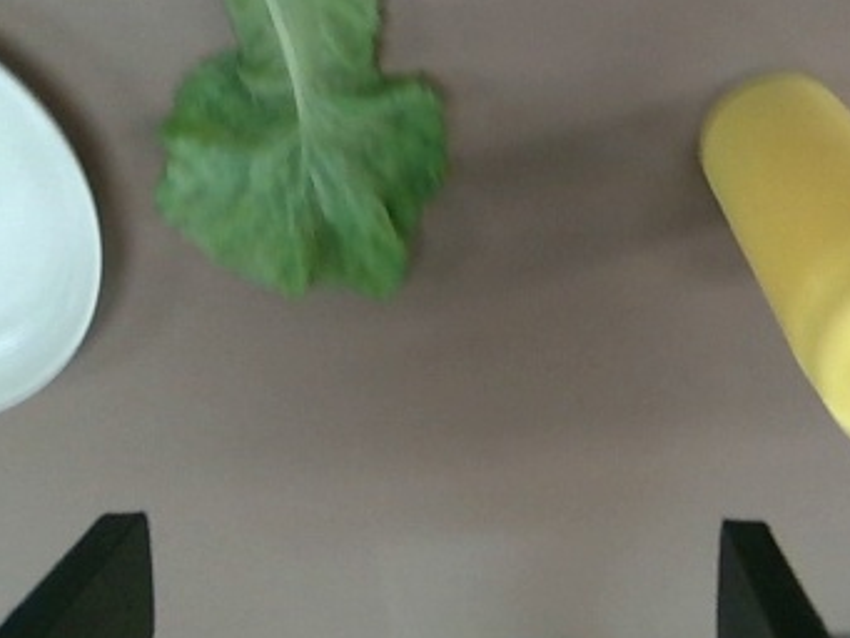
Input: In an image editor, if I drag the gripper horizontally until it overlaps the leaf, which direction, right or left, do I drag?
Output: left
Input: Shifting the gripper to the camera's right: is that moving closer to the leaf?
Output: no
